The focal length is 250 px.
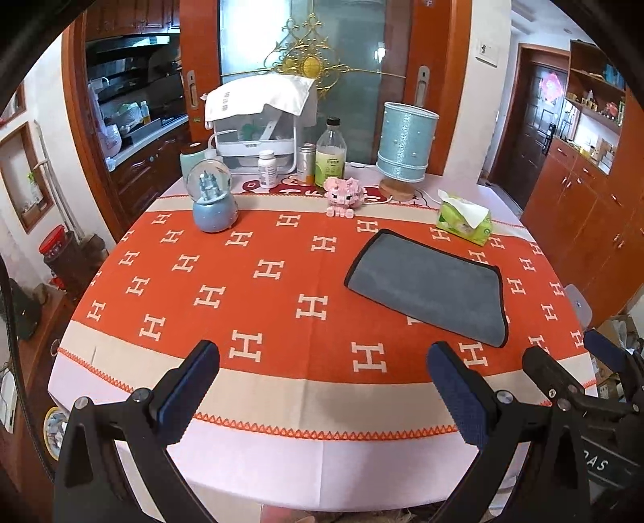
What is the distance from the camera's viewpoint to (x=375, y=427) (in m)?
0.261

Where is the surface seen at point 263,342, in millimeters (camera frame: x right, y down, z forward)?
(-82, 100, 340)

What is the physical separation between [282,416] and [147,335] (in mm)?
256

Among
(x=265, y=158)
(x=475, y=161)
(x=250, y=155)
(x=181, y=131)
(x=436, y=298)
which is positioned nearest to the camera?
(x=436, y=298)

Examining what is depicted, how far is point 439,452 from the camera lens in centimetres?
22.9

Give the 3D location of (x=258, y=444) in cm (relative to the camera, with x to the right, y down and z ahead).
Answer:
(-7.5, 20.9, 24.2)

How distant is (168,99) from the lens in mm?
1504

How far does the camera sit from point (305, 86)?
21.31 inches

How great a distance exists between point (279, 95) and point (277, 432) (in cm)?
69.1

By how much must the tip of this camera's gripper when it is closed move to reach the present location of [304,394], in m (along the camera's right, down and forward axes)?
(-0.020, 0.122, 0.160)

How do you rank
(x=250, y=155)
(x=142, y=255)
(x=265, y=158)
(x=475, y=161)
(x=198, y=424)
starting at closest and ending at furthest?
(x=198, y=424), (x=142, y=255), (x=265, y=158), (x=250, y=155), (x=475, y=161)

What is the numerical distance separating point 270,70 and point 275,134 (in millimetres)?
272

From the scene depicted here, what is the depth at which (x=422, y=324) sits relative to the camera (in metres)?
0.365

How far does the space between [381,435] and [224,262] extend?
15.38 inches

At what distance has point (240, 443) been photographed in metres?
0.240

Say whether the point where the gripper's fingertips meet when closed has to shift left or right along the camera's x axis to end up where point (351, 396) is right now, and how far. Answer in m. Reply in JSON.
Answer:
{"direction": "right", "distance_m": 0.041}

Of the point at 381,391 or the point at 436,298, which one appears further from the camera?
the point at 436,298

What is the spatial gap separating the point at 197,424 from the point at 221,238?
0.367 metres

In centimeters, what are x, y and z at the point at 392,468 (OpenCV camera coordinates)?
(8.8, 23.8, 22.1)

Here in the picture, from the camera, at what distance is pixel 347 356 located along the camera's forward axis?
329mm

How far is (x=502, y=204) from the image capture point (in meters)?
0.684

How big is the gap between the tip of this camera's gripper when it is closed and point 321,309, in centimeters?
25.3

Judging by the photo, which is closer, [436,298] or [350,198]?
[436,298]

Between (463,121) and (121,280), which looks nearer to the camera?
(121,280)

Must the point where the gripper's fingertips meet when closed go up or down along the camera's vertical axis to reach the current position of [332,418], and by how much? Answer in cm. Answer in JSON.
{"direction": "down", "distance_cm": 14.6}

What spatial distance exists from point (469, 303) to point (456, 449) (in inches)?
9.86

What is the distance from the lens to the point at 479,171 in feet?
2.462
